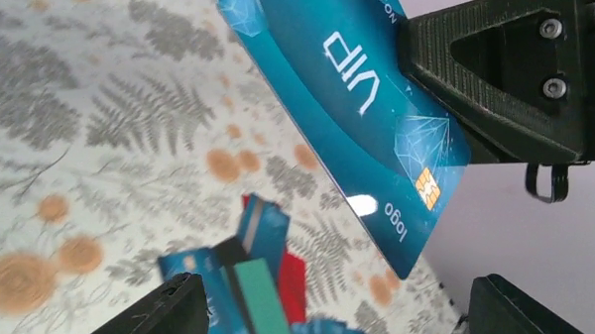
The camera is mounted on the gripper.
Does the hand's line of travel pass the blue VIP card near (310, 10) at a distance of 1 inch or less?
no
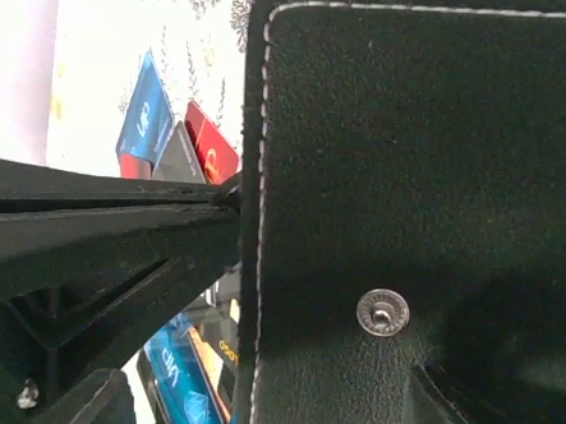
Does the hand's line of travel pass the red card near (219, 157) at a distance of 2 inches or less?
yes
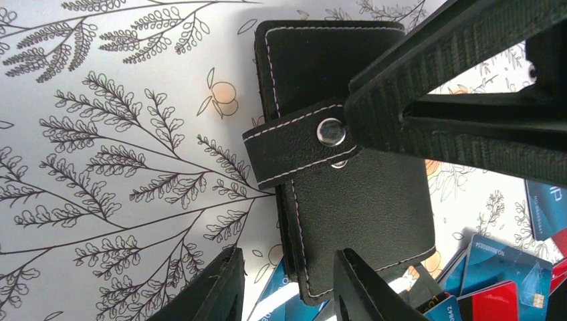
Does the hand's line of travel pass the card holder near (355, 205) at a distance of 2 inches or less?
yes
